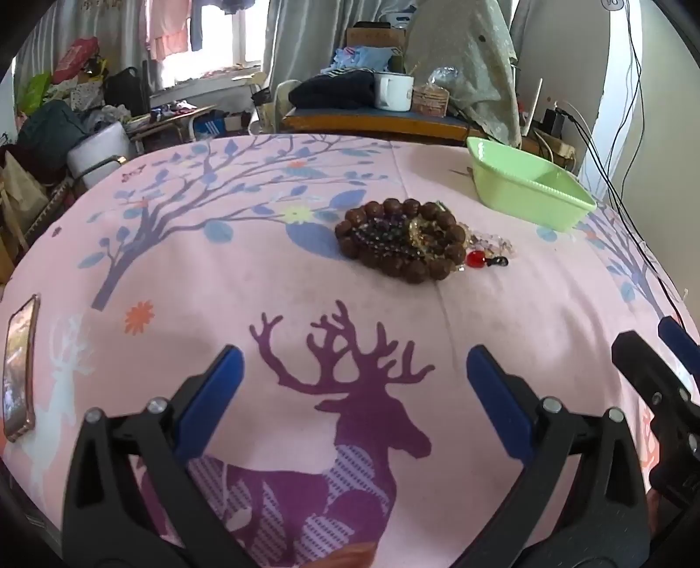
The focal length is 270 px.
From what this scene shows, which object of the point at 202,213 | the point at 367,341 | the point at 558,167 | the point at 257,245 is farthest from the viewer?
the point at 558,167

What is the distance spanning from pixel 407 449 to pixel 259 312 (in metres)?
0.121

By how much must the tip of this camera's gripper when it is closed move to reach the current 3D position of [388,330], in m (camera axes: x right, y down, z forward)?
(0.021, -0.002, 0.032)

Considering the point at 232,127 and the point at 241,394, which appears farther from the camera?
the point at 232,127

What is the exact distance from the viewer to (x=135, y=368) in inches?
4.93

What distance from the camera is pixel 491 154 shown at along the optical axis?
1.154 feet

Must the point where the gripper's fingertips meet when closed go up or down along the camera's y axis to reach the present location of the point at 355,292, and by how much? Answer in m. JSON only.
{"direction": "up", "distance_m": 0.024}

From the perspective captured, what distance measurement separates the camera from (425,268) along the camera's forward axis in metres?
0.186

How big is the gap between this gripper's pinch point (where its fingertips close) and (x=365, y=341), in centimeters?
2.6

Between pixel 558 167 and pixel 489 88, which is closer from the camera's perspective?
pixel 558 167

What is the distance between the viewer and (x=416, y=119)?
1.511 feet

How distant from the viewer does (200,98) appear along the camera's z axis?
1.395 metres

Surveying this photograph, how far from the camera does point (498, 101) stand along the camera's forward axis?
408 mm

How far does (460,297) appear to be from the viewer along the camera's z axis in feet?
0.599

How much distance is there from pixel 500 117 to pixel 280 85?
95.6 centimetres

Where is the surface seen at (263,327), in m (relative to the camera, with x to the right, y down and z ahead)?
(-0.056, 0.032, 0.158)

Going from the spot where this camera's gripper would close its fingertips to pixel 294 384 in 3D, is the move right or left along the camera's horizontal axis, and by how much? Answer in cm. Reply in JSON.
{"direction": "left", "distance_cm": 3.2}

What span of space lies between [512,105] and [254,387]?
0.600 m

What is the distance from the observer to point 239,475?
0.096 m

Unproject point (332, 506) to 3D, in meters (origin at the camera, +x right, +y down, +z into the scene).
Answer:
(-0.010, 0.106, 0.090)

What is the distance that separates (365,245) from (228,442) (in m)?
0.157

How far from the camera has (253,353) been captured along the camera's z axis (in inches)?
5.71

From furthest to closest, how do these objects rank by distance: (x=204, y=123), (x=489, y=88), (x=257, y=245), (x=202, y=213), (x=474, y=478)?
1. (x=204, y=123)
2. (x=489, y=88)
3. (x=202, y=213)
4. (x=257, y=245)
5. (x=474, y=478)

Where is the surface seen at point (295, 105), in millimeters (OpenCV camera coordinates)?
(-127, -372, 492)

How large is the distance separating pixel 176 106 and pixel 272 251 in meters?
1.791

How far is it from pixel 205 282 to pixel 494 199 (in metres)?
0.300

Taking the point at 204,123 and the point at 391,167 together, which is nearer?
the point at 391,167
